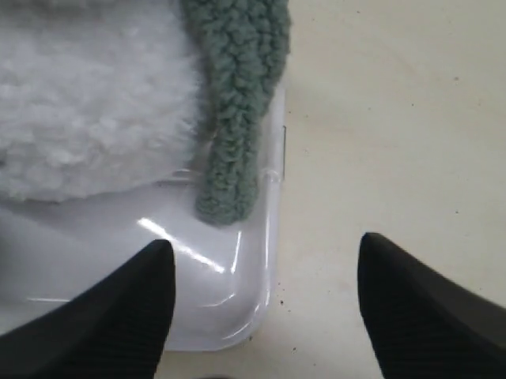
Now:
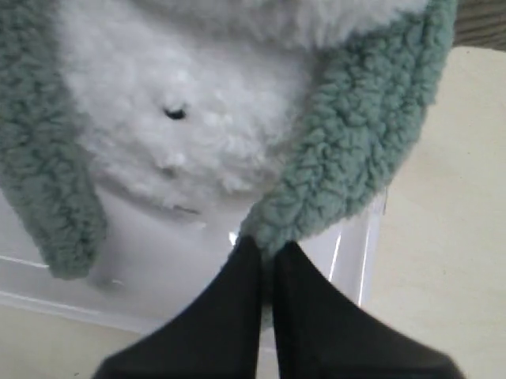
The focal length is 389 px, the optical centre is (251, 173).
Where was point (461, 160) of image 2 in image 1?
[362, 118]
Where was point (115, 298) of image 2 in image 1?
[16, 308]
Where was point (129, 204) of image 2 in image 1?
[19, 212]
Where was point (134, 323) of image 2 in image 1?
hidden
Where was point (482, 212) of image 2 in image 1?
[390, 164]
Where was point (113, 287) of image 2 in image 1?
[12, 297]
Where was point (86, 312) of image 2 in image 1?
out of view
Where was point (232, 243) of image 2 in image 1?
[135, 234]
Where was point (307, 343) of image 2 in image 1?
on the gripper
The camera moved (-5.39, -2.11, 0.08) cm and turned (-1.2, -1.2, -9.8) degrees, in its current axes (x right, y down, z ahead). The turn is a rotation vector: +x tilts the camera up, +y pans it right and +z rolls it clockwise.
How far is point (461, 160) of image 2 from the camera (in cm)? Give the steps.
In image 1: (362, 118)
Lens distortion: small
Corrected for the turn = (362, 118) rotated by (1.2, 1.2, 9.8) degrees = (380, 130)
Disparity in x = 380 − 461 = -81 px
Pixels from centre = 380 − 251 = 129 px
Depth = (focal length × move right − pixels from centre × move ahead) ÷ disparity = (389 × (-5.39) − 129 × 0.08) ÷ (-81) = (-2096.71 − 10.32) ÷ (-81) = -2107.03 ÷ (-81) = 26.0 cm
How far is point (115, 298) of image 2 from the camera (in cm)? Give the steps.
In image 1: (16, 308)
Lens distortion: small
Corrected for the turn = (16, 308) rotated by (1.2, 1.2, 9.8) degrees = (10, 257)
Disparity in x = 10 − 115 = -105 px
Pixels from centre = 10 − 251 = -241 px
Depth = (focal length × move right − pixels from centre × move ahead) ÷ disparity = (389 × (-5.39) − (-241) × 0.08) ÷ (-105) = (-2096.71 − (-19.28)) ÷ (-105) = -2077.43 ÷ (-105) = 19.8 cm
